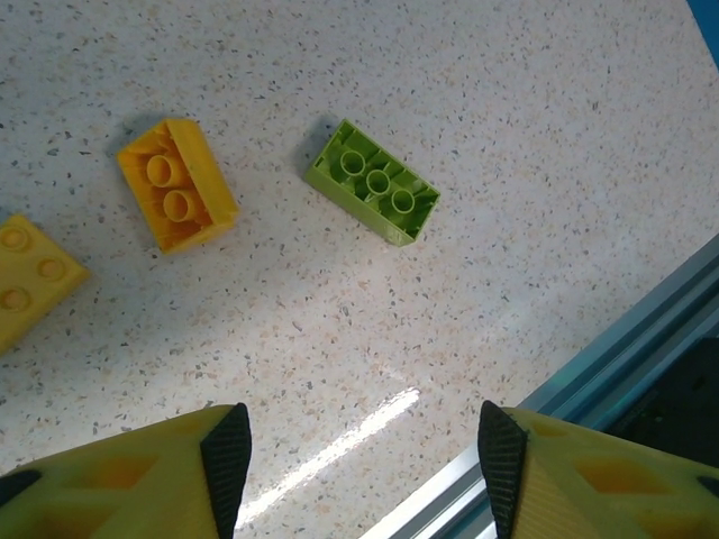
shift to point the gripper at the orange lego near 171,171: 8.0 centimetres to the left, 2.8 centimetres up
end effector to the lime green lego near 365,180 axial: 14.7 centimetres
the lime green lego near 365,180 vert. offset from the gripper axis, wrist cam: 1.3 centimetres up
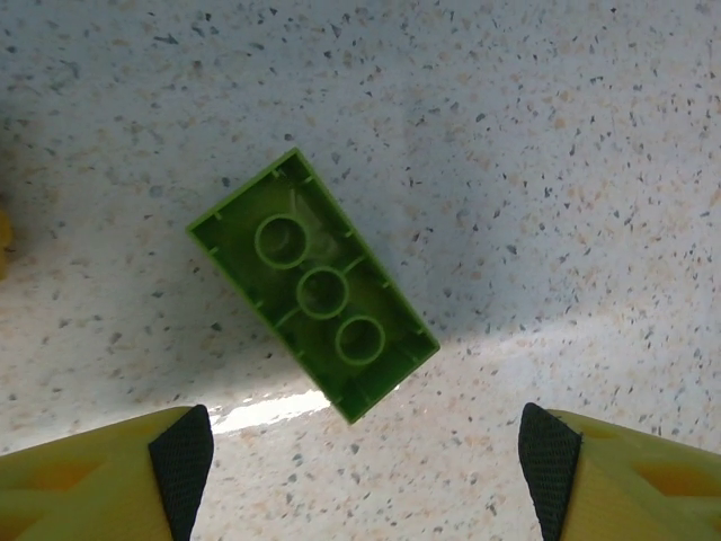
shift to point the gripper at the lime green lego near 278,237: 2.2 centimetres to the left, 3.1 centimetres up
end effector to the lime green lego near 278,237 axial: 3.3 centimetres
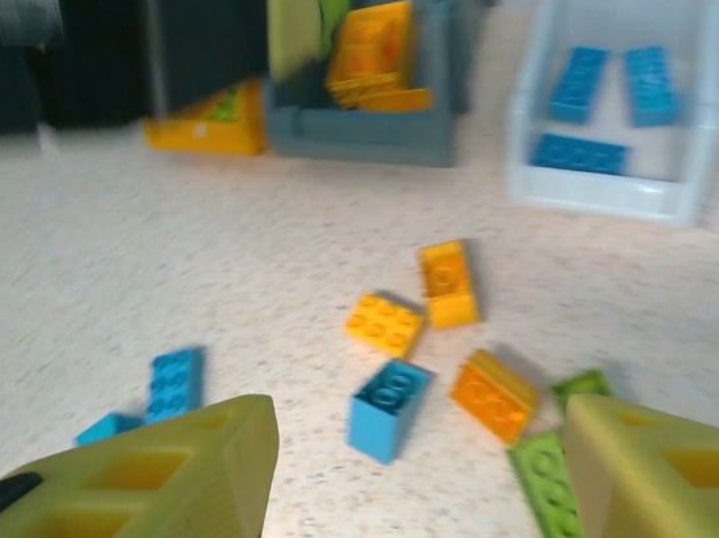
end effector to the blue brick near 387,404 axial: 16.2 centimetres
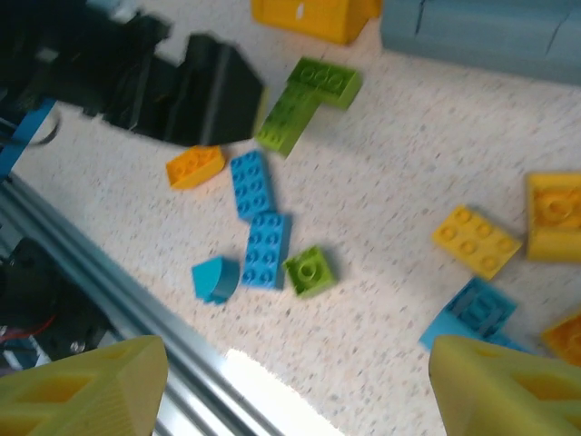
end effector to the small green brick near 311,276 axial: 15.9 centimetres
